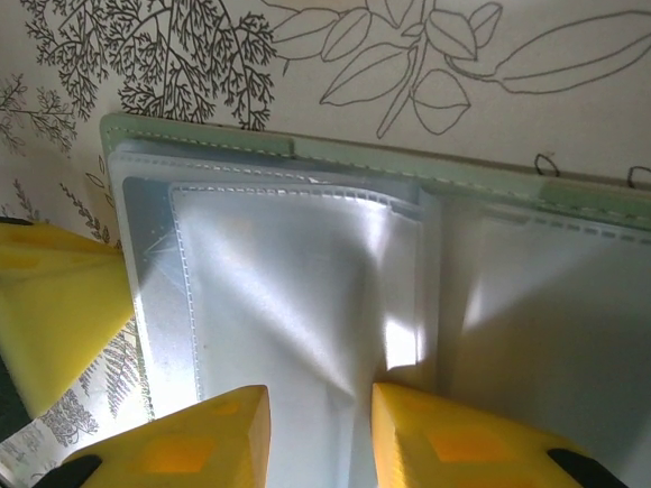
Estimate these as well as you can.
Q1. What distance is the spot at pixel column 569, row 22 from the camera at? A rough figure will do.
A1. 6 cm

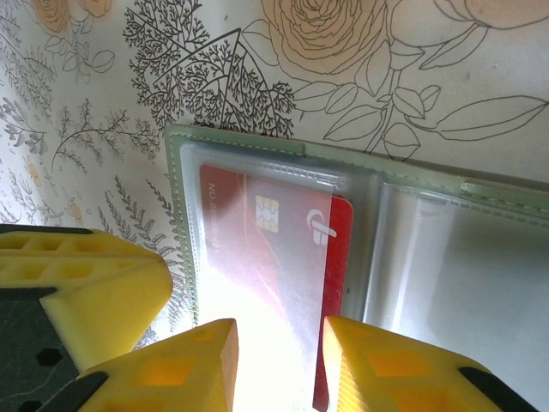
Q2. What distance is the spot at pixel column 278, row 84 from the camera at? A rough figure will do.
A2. 10 cm

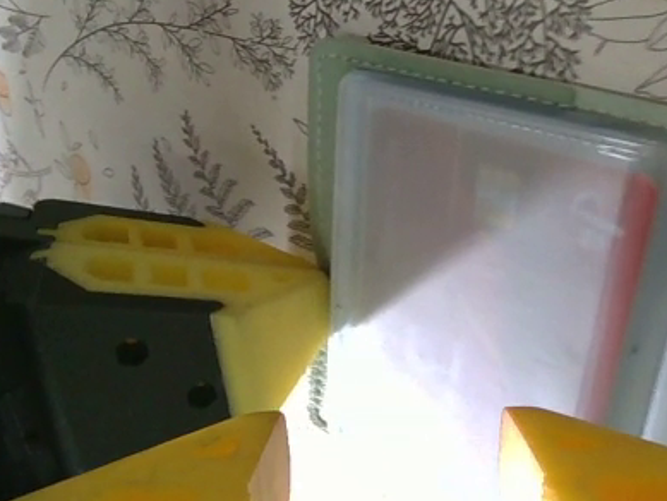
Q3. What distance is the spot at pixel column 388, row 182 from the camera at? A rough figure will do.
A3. 13 cm

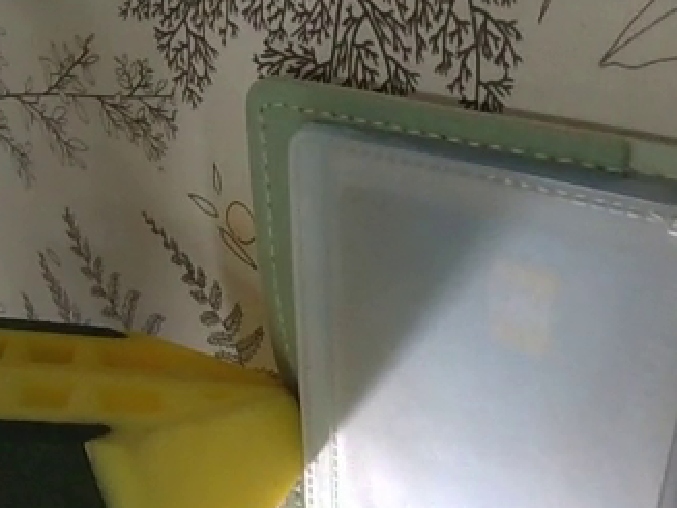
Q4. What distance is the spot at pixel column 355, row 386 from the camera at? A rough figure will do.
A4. 13 cm

